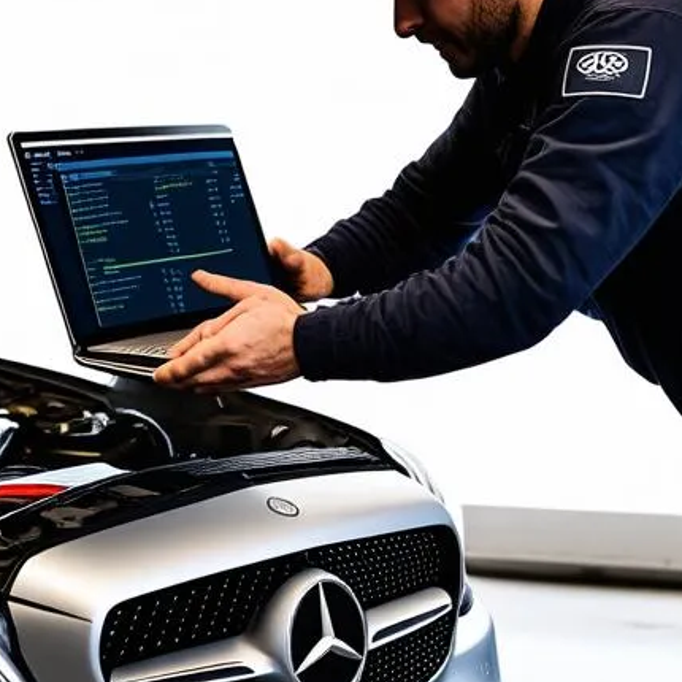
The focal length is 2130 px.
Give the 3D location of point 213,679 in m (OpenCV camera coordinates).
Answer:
(-0.16, 0.41, 2.63)

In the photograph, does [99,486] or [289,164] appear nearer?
[99,486]

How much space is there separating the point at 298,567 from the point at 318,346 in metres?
0.47

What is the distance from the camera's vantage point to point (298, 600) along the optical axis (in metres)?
2.72

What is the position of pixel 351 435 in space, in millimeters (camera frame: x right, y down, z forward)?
(16, 149, 3398)

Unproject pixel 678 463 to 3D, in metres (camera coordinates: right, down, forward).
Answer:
(1.01, 0.37, 6.39)

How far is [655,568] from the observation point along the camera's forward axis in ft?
20.9

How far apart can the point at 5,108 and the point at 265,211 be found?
0.95 meters

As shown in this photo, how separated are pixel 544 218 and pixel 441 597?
0.89m

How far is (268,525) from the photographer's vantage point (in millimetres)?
2767

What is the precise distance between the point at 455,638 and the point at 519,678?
225 cm

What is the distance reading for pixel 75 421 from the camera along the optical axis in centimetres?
353

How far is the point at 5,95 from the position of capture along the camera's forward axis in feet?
22.9

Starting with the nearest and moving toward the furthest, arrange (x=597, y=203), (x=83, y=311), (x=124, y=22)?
(x=597, y=203)
(x=83, y=311)
(x=124, y=22)

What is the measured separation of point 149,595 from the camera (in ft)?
8.47

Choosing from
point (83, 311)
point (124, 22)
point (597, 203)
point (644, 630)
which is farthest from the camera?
point (124, 22)

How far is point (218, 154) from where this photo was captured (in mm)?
3096

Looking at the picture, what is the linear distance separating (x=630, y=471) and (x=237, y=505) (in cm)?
379

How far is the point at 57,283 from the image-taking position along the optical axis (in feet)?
9.19

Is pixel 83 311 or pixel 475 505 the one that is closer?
pixel 83 311

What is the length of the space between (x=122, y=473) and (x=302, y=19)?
151 inches

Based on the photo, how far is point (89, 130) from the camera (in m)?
2.98

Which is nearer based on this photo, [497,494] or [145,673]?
[145,673]
